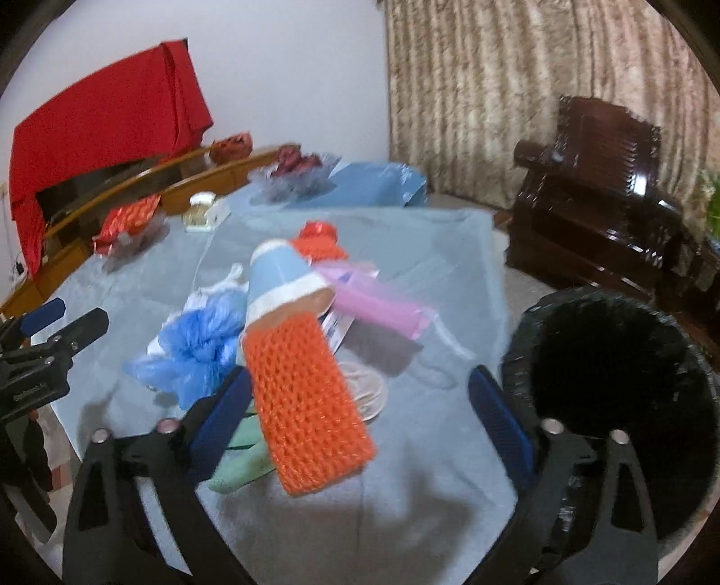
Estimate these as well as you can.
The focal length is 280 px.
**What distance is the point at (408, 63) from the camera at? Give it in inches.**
about 67.6 in

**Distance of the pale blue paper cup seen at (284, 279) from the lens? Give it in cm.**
about 22.5 cm

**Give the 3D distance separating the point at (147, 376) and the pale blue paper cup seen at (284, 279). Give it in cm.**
about 16.3 cm

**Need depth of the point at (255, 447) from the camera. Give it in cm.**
about 17.1 cm

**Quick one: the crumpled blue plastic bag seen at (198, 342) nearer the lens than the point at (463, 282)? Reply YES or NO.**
YES

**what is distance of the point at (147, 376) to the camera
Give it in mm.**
about 190 mm

